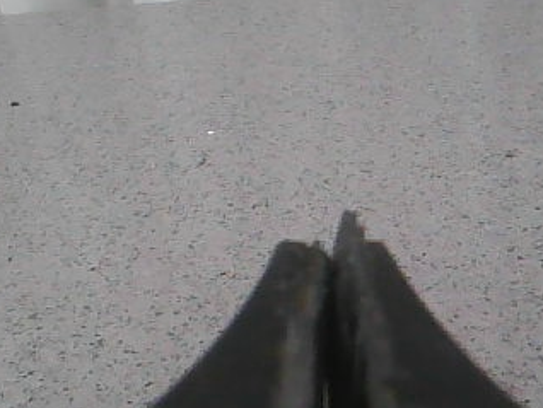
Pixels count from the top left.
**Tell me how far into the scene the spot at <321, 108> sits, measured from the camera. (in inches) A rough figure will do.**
Maybe 22 inches.

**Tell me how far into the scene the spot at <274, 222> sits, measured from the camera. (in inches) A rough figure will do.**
Maybe 17 inches.

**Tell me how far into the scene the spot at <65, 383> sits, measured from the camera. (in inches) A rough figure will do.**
Maybe 14 inches.

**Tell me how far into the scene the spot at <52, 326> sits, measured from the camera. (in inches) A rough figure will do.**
Maybe 15 inches.

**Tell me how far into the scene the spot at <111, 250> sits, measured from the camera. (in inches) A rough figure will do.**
Maybe 17 inches.

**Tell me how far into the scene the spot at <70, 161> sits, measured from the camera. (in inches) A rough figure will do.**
Maybe 21 inches.

